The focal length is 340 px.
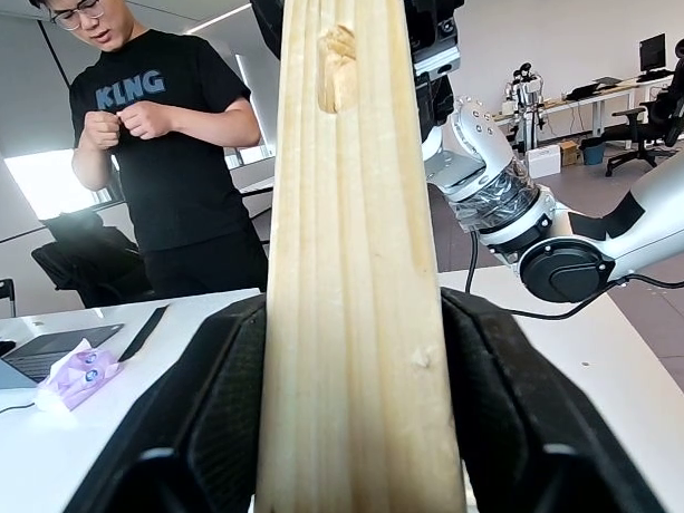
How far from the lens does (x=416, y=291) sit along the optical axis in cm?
7.5

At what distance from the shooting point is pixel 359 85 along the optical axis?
0.104 metres

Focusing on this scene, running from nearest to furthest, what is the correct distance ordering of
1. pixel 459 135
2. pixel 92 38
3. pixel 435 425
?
pixel 435 425 < pixel 459 135 < pixel 92 38

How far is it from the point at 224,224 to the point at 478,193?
0.896 metres

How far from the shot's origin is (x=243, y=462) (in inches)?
2.50

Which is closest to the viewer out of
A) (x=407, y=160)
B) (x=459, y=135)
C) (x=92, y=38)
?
(x=407, y=160)

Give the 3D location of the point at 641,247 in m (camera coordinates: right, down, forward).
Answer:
(0.261, -0.008, 0.291)

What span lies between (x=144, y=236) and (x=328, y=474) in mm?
1166

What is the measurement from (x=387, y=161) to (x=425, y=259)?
3.0 cm

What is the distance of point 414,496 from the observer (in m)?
0.060

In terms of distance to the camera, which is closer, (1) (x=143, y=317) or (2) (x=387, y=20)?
(2) (x=387, y=20)

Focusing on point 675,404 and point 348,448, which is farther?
point 675,404

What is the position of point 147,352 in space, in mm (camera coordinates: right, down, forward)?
(-425, 212, 741)

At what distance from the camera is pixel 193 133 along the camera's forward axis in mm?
935

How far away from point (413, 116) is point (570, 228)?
28.9cm

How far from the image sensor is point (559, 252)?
0.303m

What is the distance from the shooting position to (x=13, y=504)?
429mm

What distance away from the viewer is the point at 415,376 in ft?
0.222

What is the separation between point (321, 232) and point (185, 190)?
1034 mm

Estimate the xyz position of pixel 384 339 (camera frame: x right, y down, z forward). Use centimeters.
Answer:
(0.9, 1.8, 7.2)

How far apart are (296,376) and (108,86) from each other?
47.19 inches

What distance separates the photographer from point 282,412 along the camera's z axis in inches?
2.79

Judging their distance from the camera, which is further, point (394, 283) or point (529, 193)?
point (529, 193)
